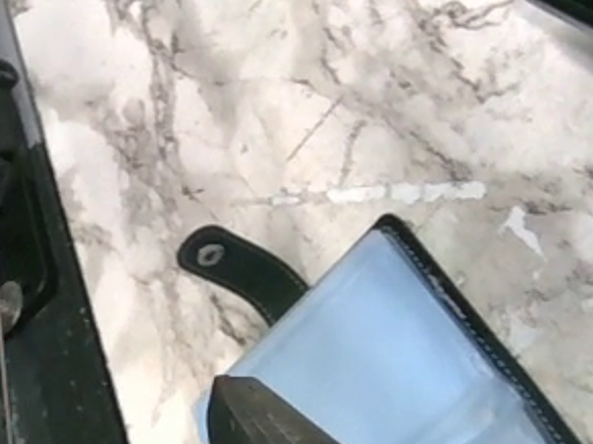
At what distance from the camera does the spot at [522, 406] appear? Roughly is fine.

25 cm from the camera.

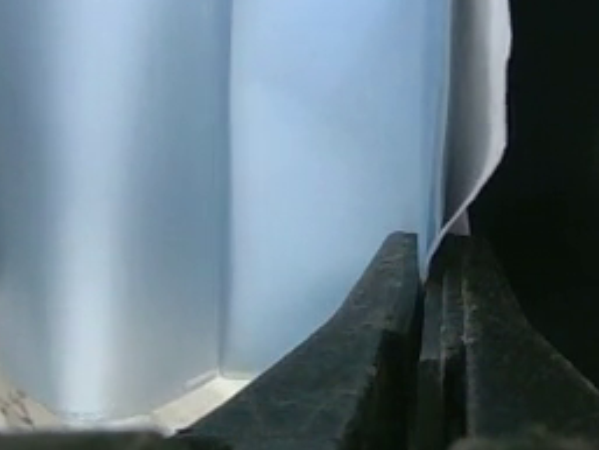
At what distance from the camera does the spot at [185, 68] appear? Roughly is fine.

16 cm from the camera.

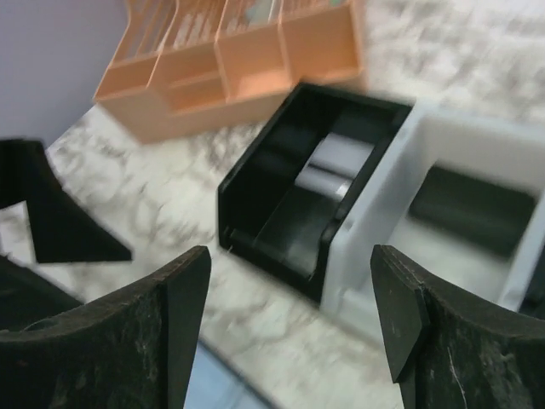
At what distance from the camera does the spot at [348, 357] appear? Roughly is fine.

29 cm from the camera.

